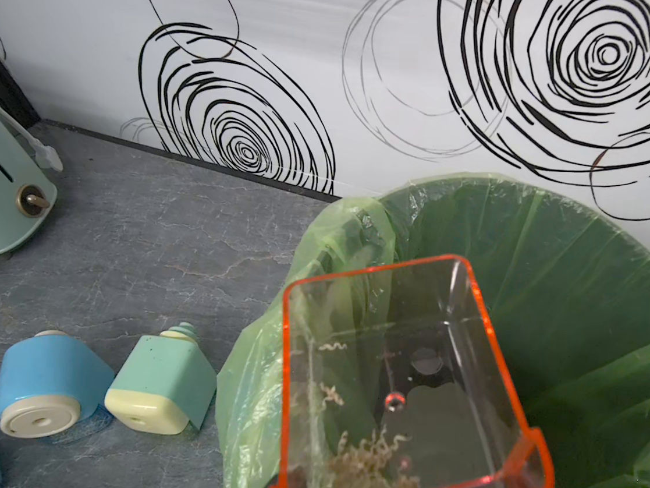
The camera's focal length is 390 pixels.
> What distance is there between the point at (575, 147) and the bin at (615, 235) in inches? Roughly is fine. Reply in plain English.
The estimated distance from the bin at (615, 235) to the point at (575, 147) is 11 inches.
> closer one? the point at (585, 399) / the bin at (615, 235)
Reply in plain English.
In this photo, of the point at (585, 399) and the bin at (615, 235), the one closer to the camera is the bin at (615, 235).
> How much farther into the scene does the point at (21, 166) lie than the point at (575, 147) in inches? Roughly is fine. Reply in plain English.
The distance from the camera to the point at (21, 166) exceeds that to the point at (575, 147) by 6 inches.
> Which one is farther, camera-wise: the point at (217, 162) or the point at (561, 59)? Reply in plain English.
Between the point at (217, 162) and the point at (561, 59), the more distant from the lens is the point at (217, 162).
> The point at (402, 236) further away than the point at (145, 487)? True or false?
False
